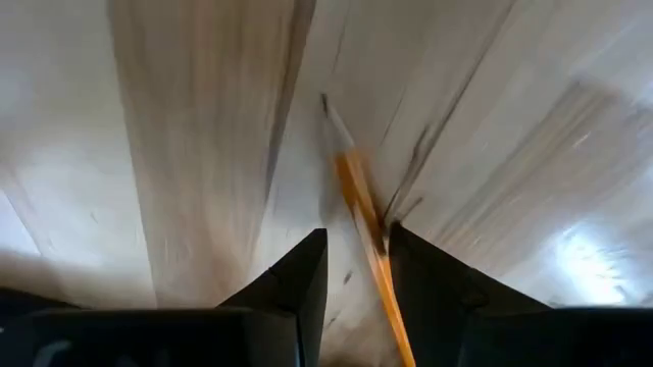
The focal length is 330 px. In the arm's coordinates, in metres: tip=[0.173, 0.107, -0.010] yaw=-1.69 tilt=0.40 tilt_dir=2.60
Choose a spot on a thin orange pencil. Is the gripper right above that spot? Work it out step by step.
Thin orange pencil: pixel (351, 184)
Where the gripper would land: (364, 240)
Error right in the image ≈ -0.005 m
Error up in the image ≈ 0.024 m
Image right, in the arm's axes = (cos(yaw), sin(yaw)) = (cos(-1.69), sin(-1.69)) = (-0.119, -0.993)
Image up, in the arm's axes = (-sin(yaw), cos(yaw)) = (0.993, -0.119)
Move = error right · image right + error up · image up = -0.005 · (-0.119, -0.993) + 0.024 · (0.993, -0.119) = (0.024, 0.002) m
Target = tip + move = (0.173, 0.107) + (0.024, 0.002) = (0.197, 0.109) m
Distance to move = √(0.024² + 0.002²) = 0.024 m
Lined up (within 0.02 m)? 0.024 ≥ 0.02, so no
